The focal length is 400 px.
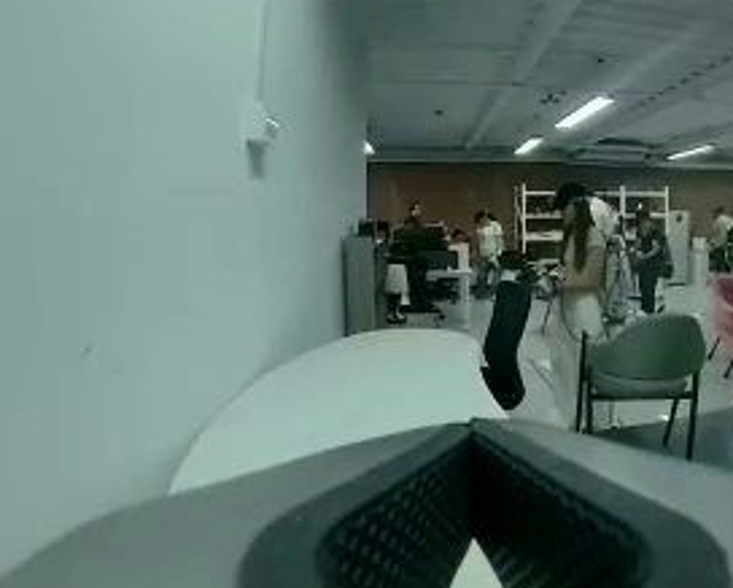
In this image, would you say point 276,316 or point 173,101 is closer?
point 173,101

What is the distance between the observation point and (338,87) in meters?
1.788

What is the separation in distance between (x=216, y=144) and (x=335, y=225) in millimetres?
1112

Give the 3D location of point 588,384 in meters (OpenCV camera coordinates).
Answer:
(0.902, 0.407, 1.537)

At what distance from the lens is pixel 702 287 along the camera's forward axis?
159.42 inches

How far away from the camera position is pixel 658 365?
1264 mm

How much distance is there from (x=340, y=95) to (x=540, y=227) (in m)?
3.735

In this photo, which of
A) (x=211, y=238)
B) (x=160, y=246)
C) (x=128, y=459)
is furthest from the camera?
(x=211, y=238)

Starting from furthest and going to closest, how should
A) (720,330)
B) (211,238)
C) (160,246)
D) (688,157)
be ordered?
(688,157), (720,330), (211,238), (160,246)

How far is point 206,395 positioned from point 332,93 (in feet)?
4.667

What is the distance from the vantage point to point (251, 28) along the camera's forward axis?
83.3cm

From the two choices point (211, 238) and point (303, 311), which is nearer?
point (211, 238)

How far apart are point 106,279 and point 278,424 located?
0.406 meters

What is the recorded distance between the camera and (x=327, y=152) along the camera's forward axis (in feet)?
5.500

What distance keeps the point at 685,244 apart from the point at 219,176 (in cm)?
544.9

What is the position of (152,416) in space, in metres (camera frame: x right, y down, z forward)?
(-0.322, 0.187, 0.605)

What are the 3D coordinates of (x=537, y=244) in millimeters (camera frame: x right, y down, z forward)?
(2154, -601, 4829)

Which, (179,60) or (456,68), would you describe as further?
(456,68)

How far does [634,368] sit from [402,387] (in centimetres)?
97.9

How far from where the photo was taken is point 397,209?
5.046 m

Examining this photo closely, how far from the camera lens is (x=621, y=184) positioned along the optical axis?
4.399 metres

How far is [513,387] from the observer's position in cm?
220.9

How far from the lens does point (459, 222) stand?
195.51 inches
